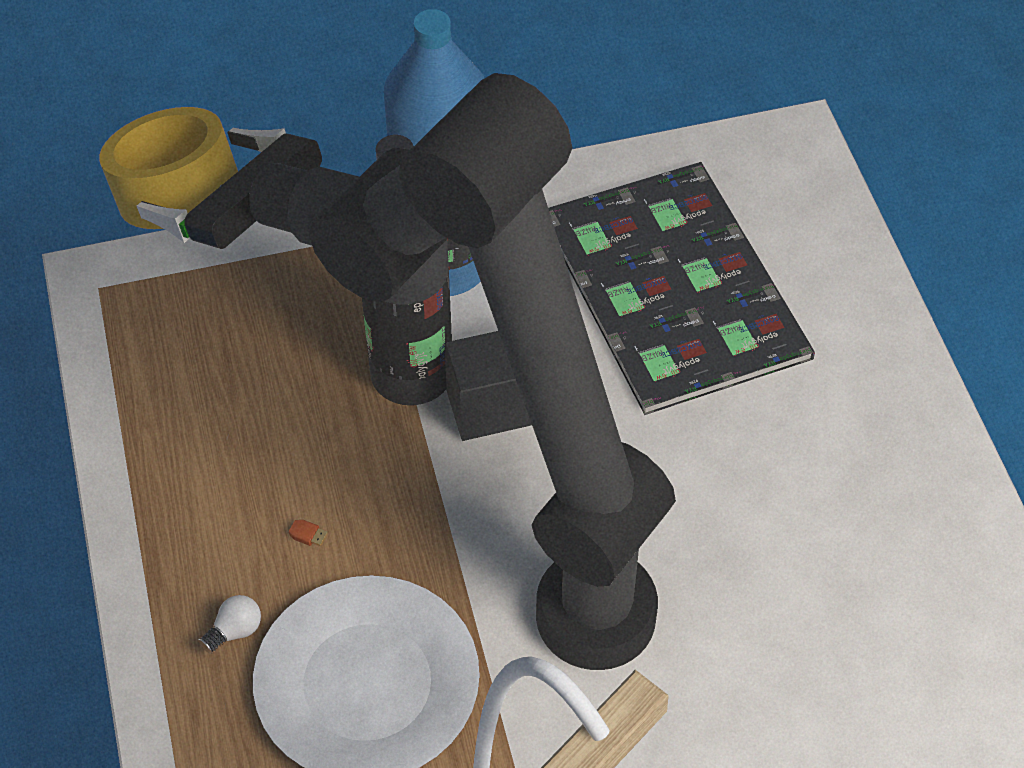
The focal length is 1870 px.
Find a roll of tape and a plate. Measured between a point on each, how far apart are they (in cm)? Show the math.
Roll of tape: pixel (164, 148), depth ≈ 150.7 cm
Plate: pixel (366, 675), depth ≈ 153.4 cm
Offset in the image plane ≈ 45.7 cm
Depth offset = 153.4 - 150.7 = 2.7 cm
Total distance = √(offset in the image plane² + depth offset²) = √(45.7² + 2.7²) = 45.8 cm
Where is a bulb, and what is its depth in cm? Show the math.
Pixel: (232, 622)
Edge pixels: (204, 634), (257, 607)
Span in pixels = √((257 - 204)² + (634 - 607)²) = 59 px
Real span ≈ 4.9 cm
Depth = focal length × real span / span in pixels = 1870 × 4.9 / 59 = 155.3 cm
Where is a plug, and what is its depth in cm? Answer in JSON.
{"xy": [307, 533], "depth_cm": 160.4}
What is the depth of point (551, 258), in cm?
123.1
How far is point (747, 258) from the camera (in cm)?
177.3
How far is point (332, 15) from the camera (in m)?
3.28
